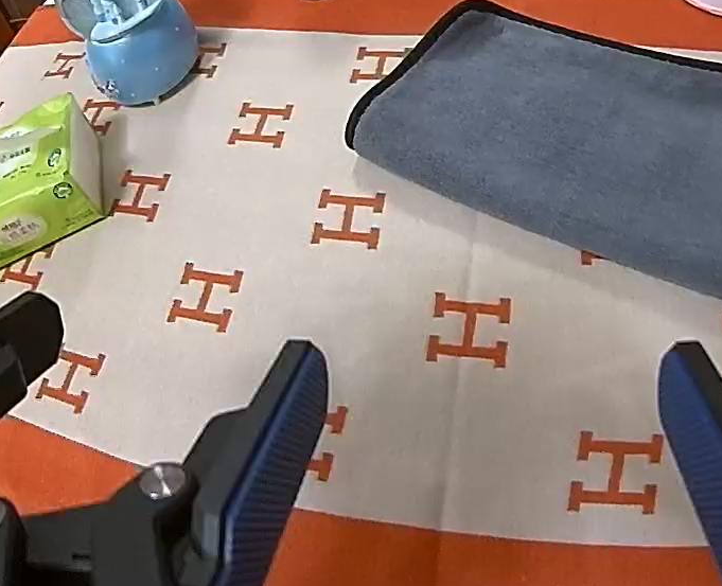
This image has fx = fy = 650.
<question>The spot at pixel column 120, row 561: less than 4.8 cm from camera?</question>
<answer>nope</answer>
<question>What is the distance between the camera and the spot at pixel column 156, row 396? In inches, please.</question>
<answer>15.5 in</answer>
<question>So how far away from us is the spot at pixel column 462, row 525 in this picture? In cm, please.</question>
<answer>32.1 cm</answer>
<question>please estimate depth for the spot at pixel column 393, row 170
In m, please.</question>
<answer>0.425 m</answer>
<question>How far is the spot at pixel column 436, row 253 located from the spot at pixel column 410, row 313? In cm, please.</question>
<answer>4.3 cm</answer>
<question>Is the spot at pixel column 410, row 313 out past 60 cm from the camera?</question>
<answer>nope</answer>
